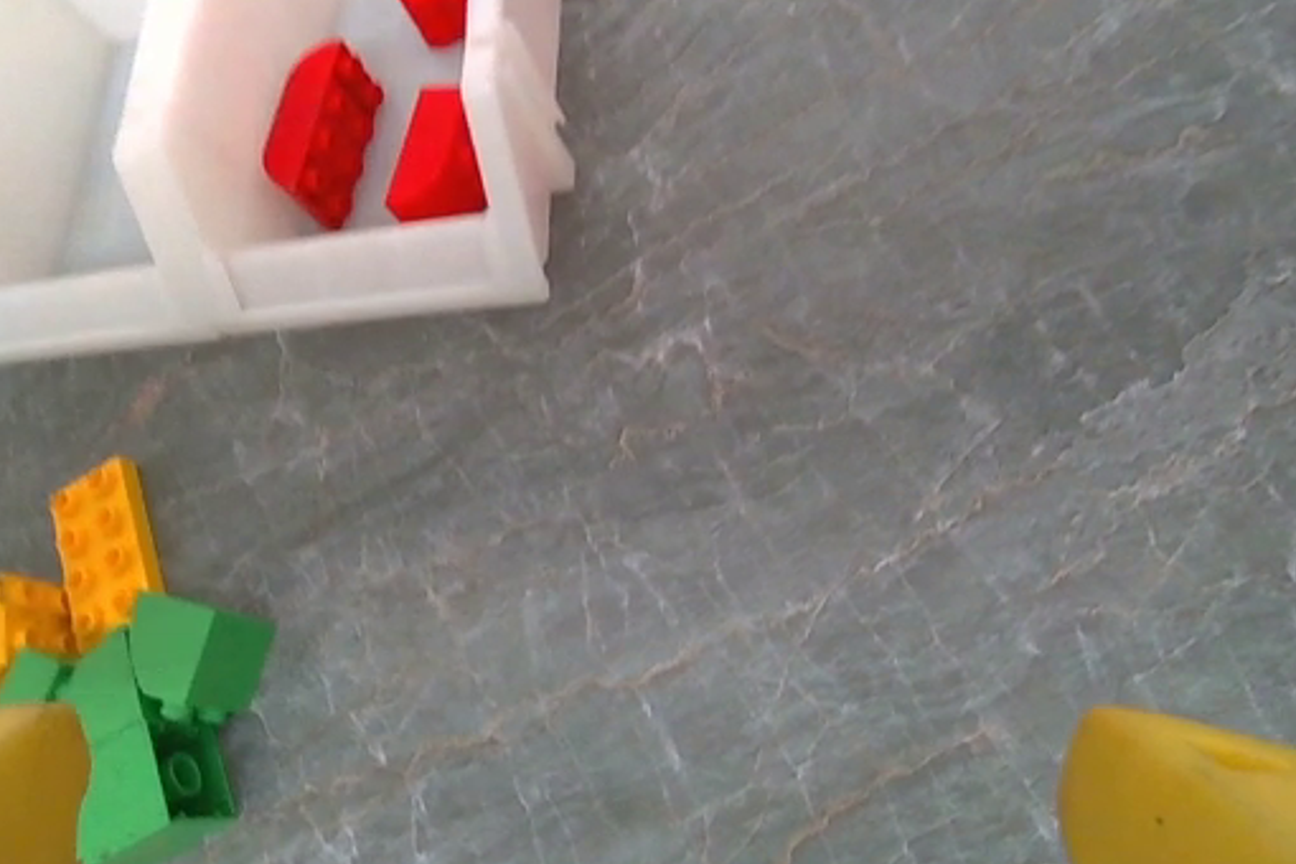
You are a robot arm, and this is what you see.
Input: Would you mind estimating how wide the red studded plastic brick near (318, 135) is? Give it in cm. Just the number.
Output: 3.6
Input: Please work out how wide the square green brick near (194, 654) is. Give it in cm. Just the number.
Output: 3.9
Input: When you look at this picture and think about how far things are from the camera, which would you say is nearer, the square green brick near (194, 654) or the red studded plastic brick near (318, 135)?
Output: square green brick
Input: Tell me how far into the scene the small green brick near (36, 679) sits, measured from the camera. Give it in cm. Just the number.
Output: 30.8
